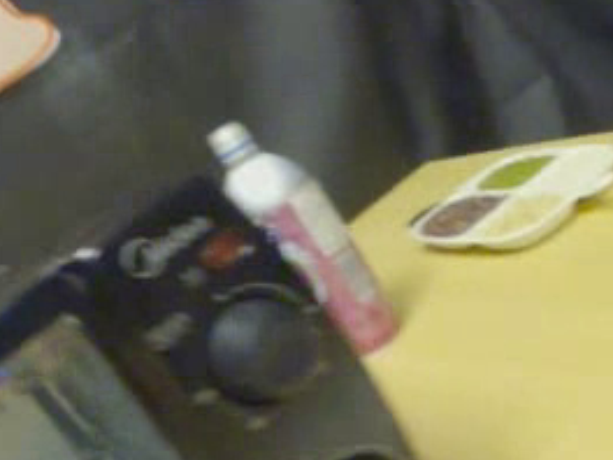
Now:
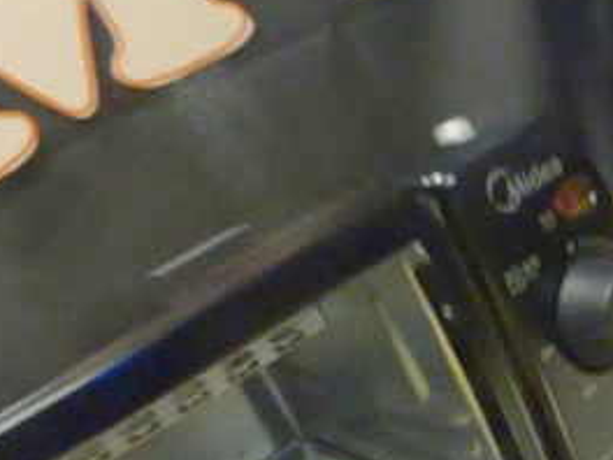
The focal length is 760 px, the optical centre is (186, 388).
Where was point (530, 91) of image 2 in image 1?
[347, 70]
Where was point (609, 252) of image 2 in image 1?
[266, 294]
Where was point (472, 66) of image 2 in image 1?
[287, 50]
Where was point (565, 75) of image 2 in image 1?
[383, 49]
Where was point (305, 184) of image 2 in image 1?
[116, 188]
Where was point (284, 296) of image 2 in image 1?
out of view
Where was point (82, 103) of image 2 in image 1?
out of view
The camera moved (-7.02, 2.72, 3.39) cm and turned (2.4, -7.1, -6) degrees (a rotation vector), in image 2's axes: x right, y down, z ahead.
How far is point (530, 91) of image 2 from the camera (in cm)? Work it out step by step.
In image 1: (347, 70)
Lens distortion: too large to triangulate
Depth: about 72.5 cm
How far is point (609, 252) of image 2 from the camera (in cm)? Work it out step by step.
In image 1: (266, 294)
Lens distortion: too large to triangulate
Depth: about 20.2 cm
